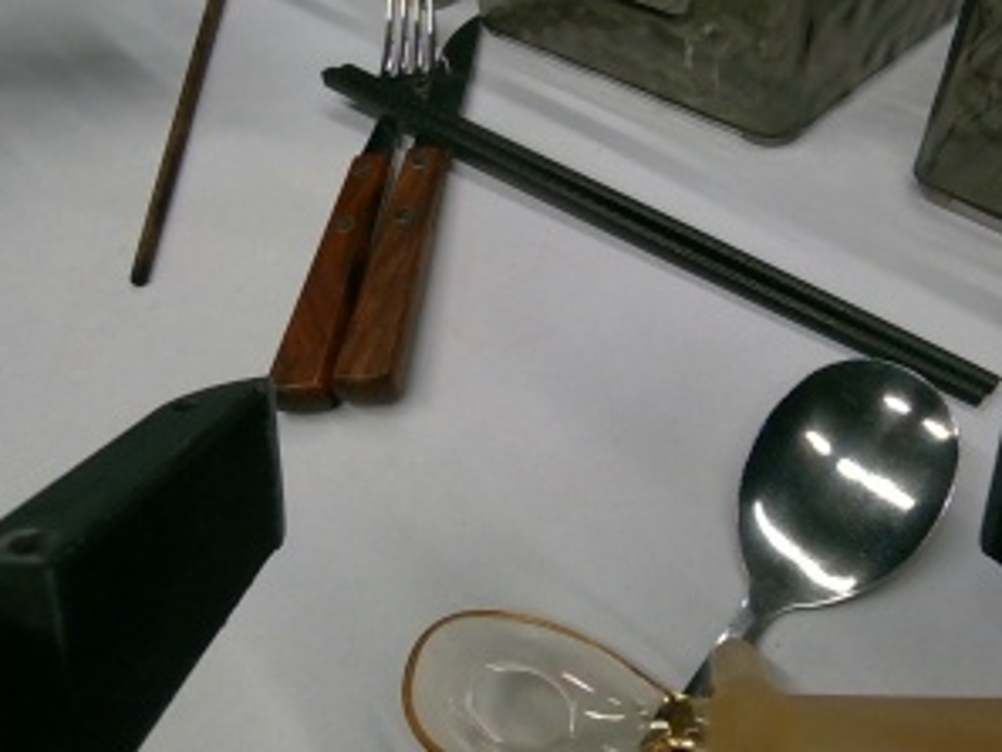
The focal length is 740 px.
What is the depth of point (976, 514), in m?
0.14
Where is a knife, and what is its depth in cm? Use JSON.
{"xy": [369, 372], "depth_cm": 17.0}
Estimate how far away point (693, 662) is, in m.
0.13
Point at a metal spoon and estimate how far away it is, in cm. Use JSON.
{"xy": [848, 480], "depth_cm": 13.8}
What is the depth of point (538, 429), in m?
0.17
